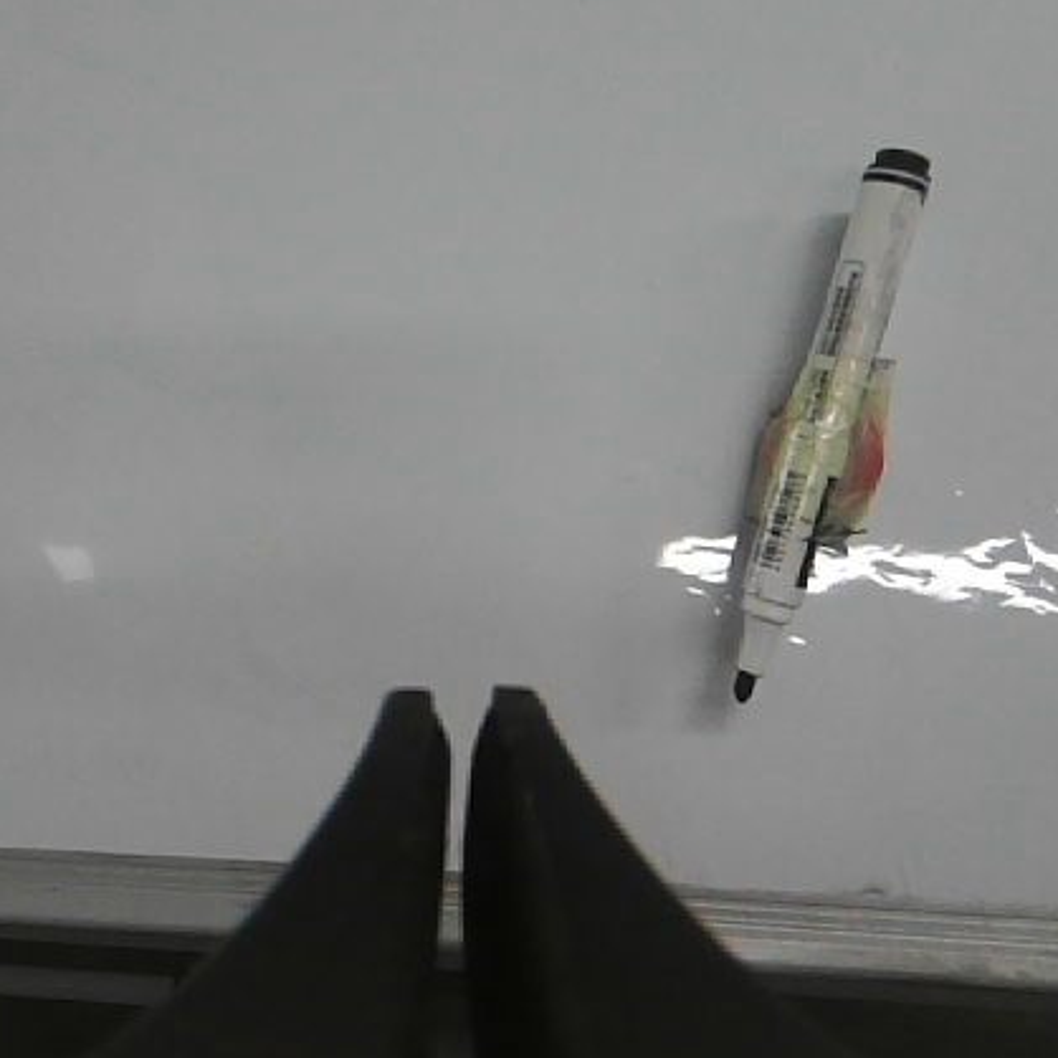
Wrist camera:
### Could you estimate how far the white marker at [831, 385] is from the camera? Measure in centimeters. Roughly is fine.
30 cm

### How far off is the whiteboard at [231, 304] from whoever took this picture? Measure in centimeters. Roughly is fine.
34 cm

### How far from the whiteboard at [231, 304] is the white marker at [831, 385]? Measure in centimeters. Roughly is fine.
16 cm

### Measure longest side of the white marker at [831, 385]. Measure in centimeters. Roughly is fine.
13 cm

